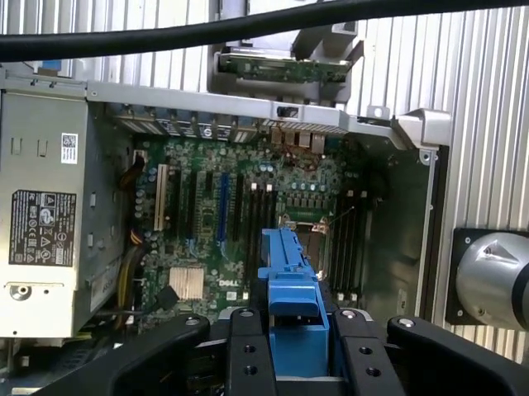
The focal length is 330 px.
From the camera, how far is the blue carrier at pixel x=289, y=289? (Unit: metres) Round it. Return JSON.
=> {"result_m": 0.12}
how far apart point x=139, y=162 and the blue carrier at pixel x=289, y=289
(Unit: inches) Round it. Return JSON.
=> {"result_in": 12}
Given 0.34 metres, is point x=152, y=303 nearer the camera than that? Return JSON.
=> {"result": false}
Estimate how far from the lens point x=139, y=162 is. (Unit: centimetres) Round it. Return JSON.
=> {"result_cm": 37}
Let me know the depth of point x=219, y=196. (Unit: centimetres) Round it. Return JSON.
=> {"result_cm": 44}
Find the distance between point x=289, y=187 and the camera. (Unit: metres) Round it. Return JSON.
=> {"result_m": 0.46}
